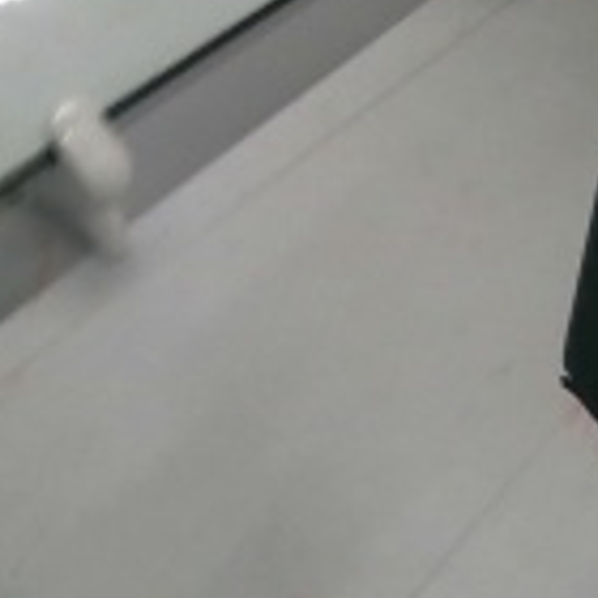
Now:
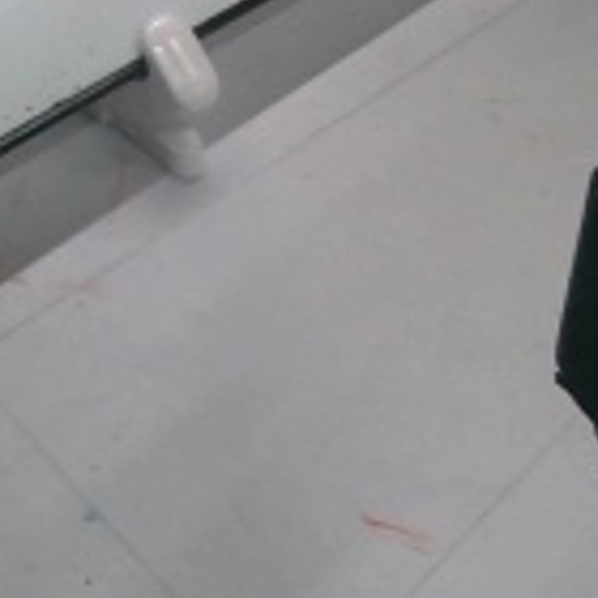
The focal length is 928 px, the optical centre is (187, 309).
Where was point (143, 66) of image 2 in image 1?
[51, 154]
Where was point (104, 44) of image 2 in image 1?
[9, 136]
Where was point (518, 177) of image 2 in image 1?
[451, 230]
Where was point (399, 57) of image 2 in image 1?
[328, 112]
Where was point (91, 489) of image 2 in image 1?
[15, 592]
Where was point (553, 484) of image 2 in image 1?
[488, 555]
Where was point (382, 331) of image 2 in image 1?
[312, 403]
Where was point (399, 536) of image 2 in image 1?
out of view
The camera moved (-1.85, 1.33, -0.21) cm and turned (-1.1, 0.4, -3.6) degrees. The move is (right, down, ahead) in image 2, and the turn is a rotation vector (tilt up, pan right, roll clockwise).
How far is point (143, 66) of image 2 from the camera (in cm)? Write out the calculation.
Same point in image 1: (51, 154)
Lens distortion: small
With the camera's turn undone = (51, 154) rotated by (1.1, -0.4, 3.6) degrees = (55, 127)
Parallax in x = 55 - 143 = -88 px
Pixels from centre = 55 - 187 = -132 px
Depth = (focal length * move right - pixels from centre * move ahead) / parallax = (928 * (-1.85) - (-132) * (-0.21)) / (-88) = (-1716.8 - 27.72) / (-88) = -1744.52 / (-88) = 19.8 cm
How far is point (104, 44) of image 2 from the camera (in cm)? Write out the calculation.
Same point in image 1: (9, 136)
Lens distortion: small
With the camera's turn undone = (9, 136) rotated by (1.1, -0.4, 3.6) degrees = (13, 106)
Parallax in x = 13 - 104 = -91 px
Pixels from centre = 13 - 187 = -174 px
Depth = (focal length * move right - pixels from centre * move ahead) / parallax = (928 * (-1.85) - (-174) * (-0.21)) / (-91) = (-1716.8 - 36.54) / (-91) = -1753.34 / (-91) = 19.3 cm
